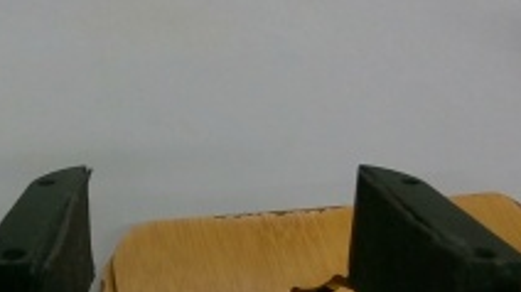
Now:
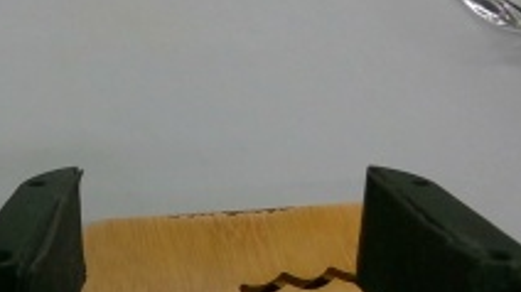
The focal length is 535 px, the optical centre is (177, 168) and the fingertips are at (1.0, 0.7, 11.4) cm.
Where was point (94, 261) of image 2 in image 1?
[138, 264]
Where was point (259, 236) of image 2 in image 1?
[309, 237]
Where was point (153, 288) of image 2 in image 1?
out of view
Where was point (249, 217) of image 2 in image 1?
[298, 217]
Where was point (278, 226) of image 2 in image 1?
[329, 226]
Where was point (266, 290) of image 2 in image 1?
out of view
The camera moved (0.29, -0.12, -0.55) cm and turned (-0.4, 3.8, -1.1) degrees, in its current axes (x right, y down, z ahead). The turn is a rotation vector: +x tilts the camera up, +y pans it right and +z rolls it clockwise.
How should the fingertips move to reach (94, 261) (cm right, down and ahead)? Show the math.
In image 1: (138, 264)
Lens distortion: small
With the camera's turn undone = (138, 264) rotated by (0.4, -3.8, 1.1) degrees = (100, 260)
Disparity in x = 100 − 94 = 6 px, too small to triangulate
Estimated depth ≈ 15.0 cm
Right of the camera = (x − centre x) × depth ÷ focal length = (94 − 177) × 15.0 ÷ 535 = -2.3 cm
Down from the camera = (y − centre y) × depth ÷ focal length = (261 − 168) × 15.0 ÷ 535 = 2.6 cm
Offset = (right, down, depth) − fingertips = (-2.3, 2.6, 15.0) − (1.0, 0.7, 11.4) = (-3.3, 1.9, 3.6) cm
Between the fingers? no
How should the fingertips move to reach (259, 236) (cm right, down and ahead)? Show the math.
In image 1: (309, 237)
Lens distortion: small
With the camera's turn undone = (309, 237) rotated by (0.4, -3.8, 1.1) degrees = (271, 234)
Disparity in x = 271 − 259 = 12 px
Pixels from centre = 271 − 177 = 94 px
Depth = (focal length × move right − pixels from centre × move ahead) ÷ disparity = (535 × 0.29 − 94 × (-0.55)) ÷ 12 = (155.15 − (-51.7)) ÷ 12 = 206.85 ÷ 12 = 17.2 cm
Right of the camera = (x − centre x) × depth ÷ focal length = (259 − 177) × 17.2 ÷ 535 = 2.6 cm
Down from the camera = (y − centre y) × depth ÷ focal length = (236 − 168) × 17.2 ÷ 535 = 2.2 cm
Offset = (right, down, depth) − fingertips = (2.6, 2.2, 17.2) − (1.0, 0.7, 11.4) = (1.6, 1.5, 5.8) cm
Between the fingers? no
